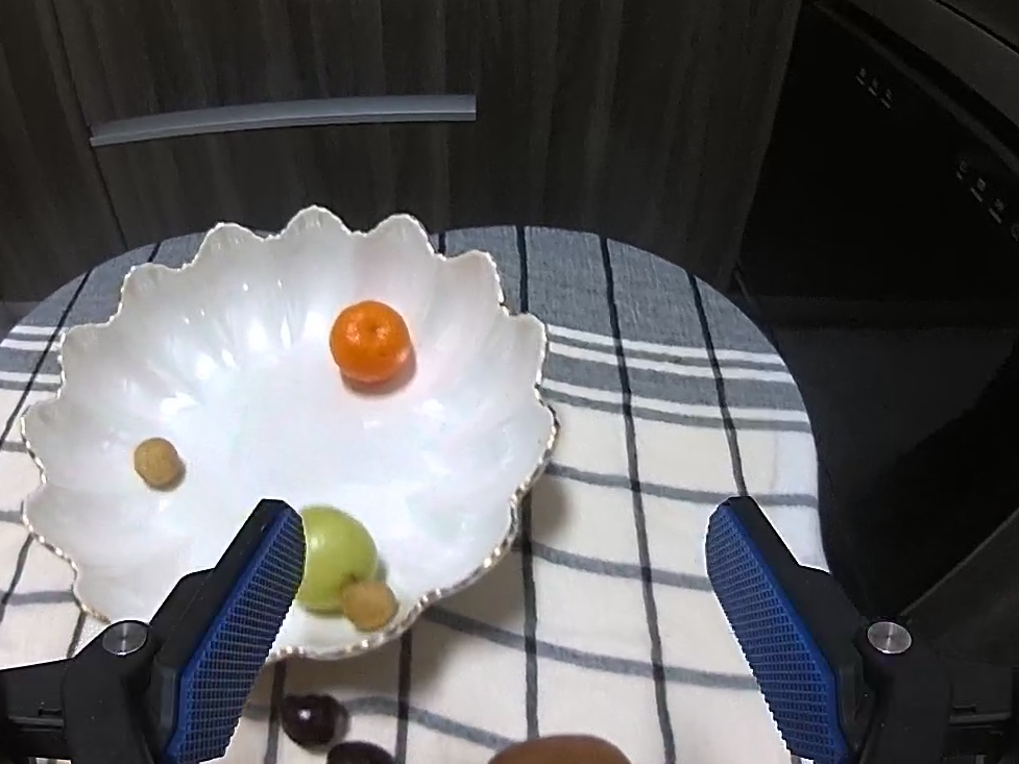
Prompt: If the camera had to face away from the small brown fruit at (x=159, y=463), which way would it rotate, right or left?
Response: right

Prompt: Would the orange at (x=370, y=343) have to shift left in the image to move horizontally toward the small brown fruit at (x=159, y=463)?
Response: yes

